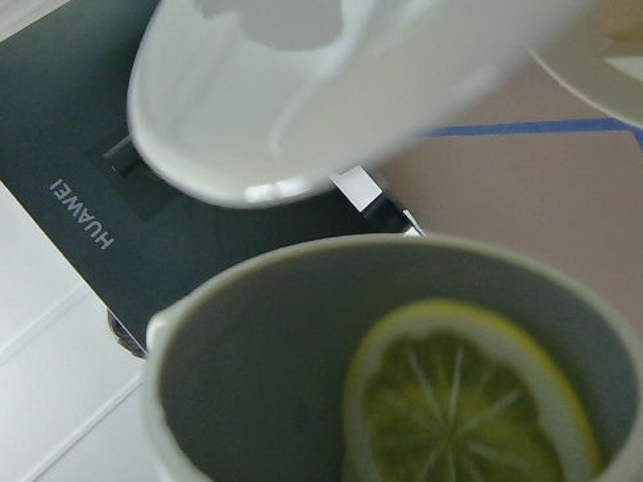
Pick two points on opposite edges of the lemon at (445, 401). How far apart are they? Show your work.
Real size ≈ 5.6 cm
Edges: (343, 401), (580, 401)
Size in the image = 580 − 343 = 237 px
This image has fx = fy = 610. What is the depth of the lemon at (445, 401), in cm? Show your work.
Depth = focal length × real size / size in the image = 610 × 5.6 / 237 = 14.4 cm
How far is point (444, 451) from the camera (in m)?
0.139
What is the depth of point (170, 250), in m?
0.751
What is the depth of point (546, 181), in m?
0.476
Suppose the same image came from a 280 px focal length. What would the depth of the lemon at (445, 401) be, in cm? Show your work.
Depth = focal length × real size / size in the image = 280 × 5.6 / 237 = 6.6 cm
